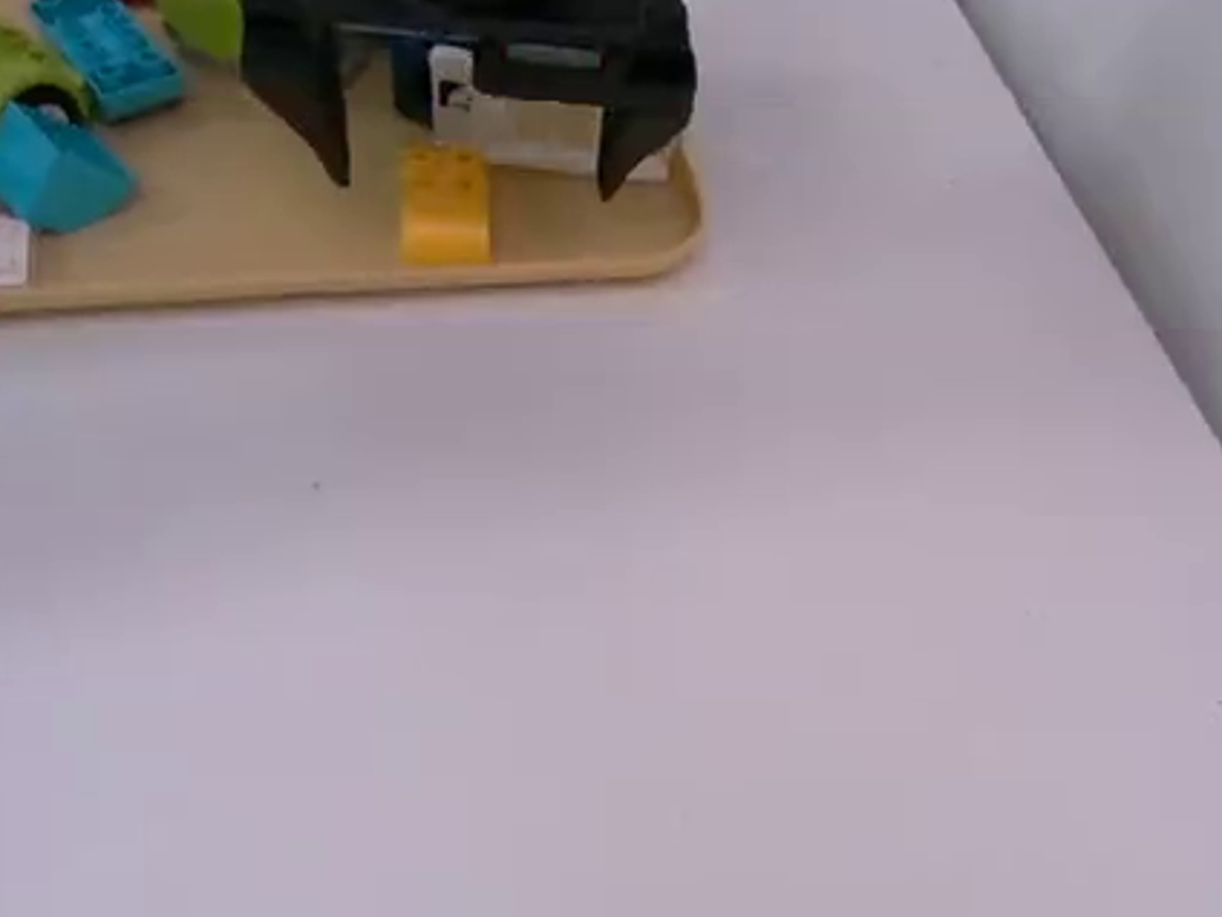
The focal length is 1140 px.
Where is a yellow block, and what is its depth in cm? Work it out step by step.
Location: (439, 177)
Opposite edges: (402, 204), (488, 204)
Span in pixels = 488 - 402 = 86 px
Physical span: about 3.2 cm
Distance from the camera = focal length * physical span / span in pixels = 1140 * 3.2 / 86 = 42.4 cm
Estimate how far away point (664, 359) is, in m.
0.431
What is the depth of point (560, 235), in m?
0.451
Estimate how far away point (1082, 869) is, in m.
0.356
